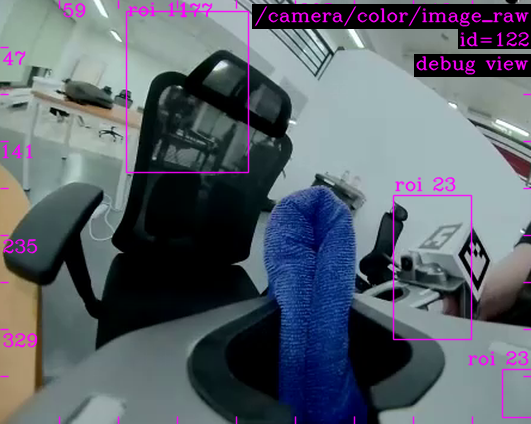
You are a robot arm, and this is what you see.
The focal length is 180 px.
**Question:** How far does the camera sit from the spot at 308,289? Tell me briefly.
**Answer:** Estimated at 0.09 meters.

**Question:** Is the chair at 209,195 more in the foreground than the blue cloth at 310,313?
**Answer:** no

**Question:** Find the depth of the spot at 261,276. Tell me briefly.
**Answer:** Close to 1.58 meters.

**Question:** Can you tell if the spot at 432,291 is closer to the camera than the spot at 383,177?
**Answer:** yes

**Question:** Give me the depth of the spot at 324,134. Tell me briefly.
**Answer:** 2.73 meters.

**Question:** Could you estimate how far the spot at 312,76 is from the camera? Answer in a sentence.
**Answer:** That's 2.96 meters.

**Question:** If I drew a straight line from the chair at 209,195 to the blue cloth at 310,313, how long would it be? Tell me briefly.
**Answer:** approx 0.57 meters

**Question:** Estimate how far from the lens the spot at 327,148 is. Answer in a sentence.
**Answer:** It's 2.66 meters away.

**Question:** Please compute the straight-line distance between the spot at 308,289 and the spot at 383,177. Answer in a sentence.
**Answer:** It comes to 2.40 meters.

